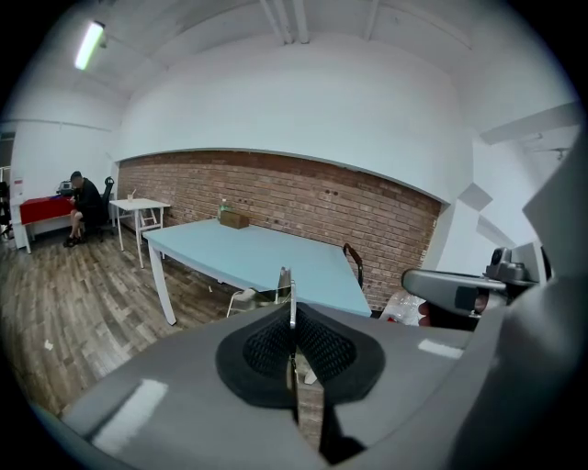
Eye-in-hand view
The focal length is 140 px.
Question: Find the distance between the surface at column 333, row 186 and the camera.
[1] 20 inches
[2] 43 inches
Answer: 2

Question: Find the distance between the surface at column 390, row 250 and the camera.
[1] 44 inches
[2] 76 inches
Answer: 1

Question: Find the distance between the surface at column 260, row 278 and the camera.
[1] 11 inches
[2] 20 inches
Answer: 2

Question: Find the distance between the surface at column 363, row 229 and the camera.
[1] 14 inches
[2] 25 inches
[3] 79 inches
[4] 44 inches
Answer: 4

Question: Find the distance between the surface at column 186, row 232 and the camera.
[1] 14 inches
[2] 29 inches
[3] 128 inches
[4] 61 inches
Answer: 2

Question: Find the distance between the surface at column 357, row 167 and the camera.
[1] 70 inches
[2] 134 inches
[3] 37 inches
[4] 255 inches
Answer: 3

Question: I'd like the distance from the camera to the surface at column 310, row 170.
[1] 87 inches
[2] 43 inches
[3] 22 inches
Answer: 2

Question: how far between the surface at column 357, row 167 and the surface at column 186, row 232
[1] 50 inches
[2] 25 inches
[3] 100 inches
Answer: 1

